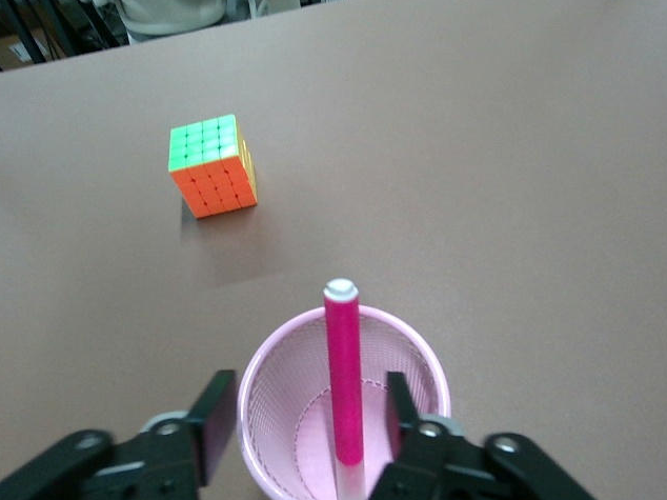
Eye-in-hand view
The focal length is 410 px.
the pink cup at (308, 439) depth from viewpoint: 24.5 cm
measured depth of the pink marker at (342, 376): 19.0 cm
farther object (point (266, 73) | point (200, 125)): Point (266, 73)
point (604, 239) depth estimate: 31.1 cm
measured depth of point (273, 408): 20.8 cm
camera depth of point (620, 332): 26.8 cm
